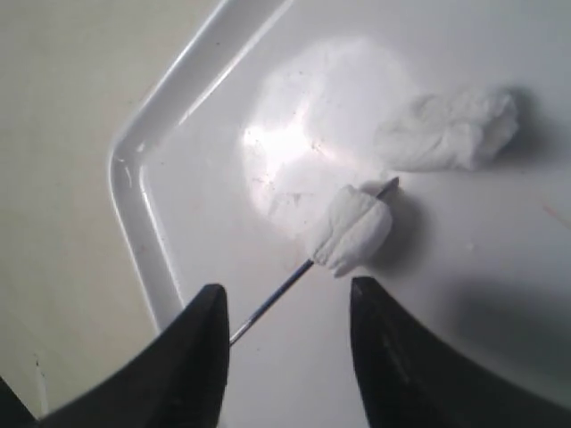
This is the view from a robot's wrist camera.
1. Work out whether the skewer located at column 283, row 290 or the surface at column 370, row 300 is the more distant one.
The skewer located at column 283, row 290.
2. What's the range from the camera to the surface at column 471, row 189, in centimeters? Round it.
12 centimeters.
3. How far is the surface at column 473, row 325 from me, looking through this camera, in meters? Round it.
0.12 meters.
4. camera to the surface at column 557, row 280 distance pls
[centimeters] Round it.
11 centimeters.
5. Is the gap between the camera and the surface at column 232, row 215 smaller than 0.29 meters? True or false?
True.
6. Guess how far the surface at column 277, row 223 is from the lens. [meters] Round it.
0.17 meters.
